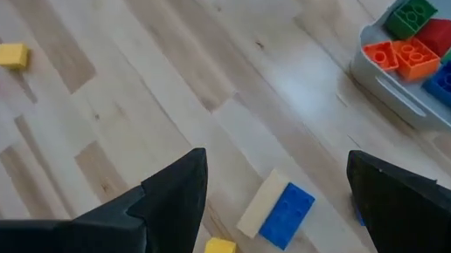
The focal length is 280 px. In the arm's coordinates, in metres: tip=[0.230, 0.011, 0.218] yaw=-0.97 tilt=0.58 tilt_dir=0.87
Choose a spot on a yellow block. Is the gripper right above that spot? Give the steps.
Yellow block: pixel (220, 247)
Going straight down, the gripper lands at: (296, 166)
Offset right in the picture ≈ -0.083 m
Offset up in the picture ≈ -0.085 m
Picture right, in the arm's axes = (cos(yaw), sin(yaw)) = (cos(-0.97), sin(-0.97)) = (0.565, -0.825)
Picture up, in the arm's axes = (-sin(yaw), cos(yaw)) = (0.825, 0.565)
Move = offset right × picture right + offset up × picture up = -0.083 × (0.565, -0.825) + (-0.085) × (0.825, 0.565) = (-0.117, 0.020) m
Goal = tip + move = (0.230, 0.011) + (-0.117, 0.020) = (0.113, 0.031) m
Length of the move = √((-0.117)² + 0.020²) = 0.119 m
Lined up (within 0.02 m)? 0.119 ≥ 0.02, so no
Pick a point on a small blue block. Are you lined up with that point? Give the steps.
Small blue block: pixel (294, 202)
Going straight down, the gripper lands at: (296, 166)
Offset right in the picture ≈ -0.003 m
Offset up in the picture ≈ -0.038 m
Picture right, in the arm's axes = (cos(yaw), sin(yaw)) = (cos(-0.97), sin(-0.97)) = (0.565, -0.825)
Picture up, in the arm's axes = (-sin(yaw), cos(yaw)) = (0.825, 0.565)
Move = offset right × picture right + offset up × picture up = -0.003 × (0.565, -0.825) + (-0.038) × (0.825, 0.565) = (-0.033, -0.019) m
Goal = tip + move = (0.230, 0.011) + (-0.033, -0.019) = (0.197, -0.008) m
Length of the move = √((-0.033)² + (-0.019)²) = 0.038 m
Lined up (within 0.02 m)? 0.038 ≥ 0.02, so no
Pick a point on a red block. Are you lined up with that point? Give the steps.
Red block: pixel (436, 35)
Going straight down, the gripper lands at: (296, 166)
Offset right in the picture ≈ 0.158 m
Offset up in the picture ≈ 0.142 m
Picture right, in the arm's axes = (cos(yaw), sin(yaw)) = (cos(-0.97), sin(-0.97)) = (0.565, -0.825)
Picture up, in the arm's axes = (-sin(yaw), cos(yaw)) = (0.825, 0.565)
Move = offset right × picture right + offset up × picture up = 0.158 × (0.565, -0.825) + 0.142 × (0.825, 0.565) = (0.206, -0.050) m
Goal = tip + move = (0.230, 0.011) + (0.206, -0.050) = (0.436, -0.039) m
Length of the move = √(0.206² + (-0.050)²) = 0.212 m
Lined up (within 0.02 m)? 0.212 ≥ 0.02, so no
